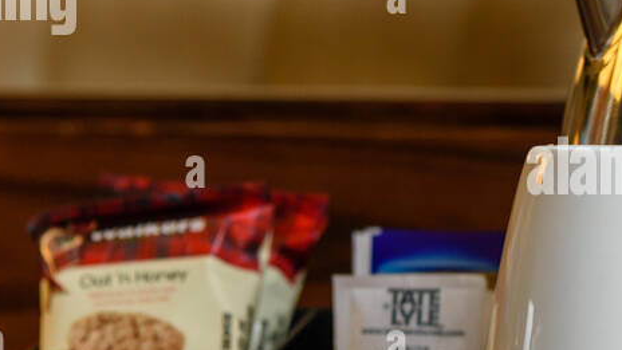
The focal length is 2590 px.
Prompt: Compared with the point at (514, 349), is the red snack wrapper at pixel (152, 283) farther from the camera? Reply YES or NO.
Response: YES

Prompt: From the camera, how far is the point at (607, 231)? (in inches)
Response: approx. 26.5 in

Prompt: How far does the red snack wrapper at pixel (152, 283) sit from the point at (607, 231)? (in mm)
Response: approx. 284 mm

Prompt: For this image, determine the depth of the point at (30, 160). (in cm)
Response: approx. 112.9 cm

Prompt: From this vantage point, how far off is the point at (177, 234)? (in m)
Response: approx. 0.915 m

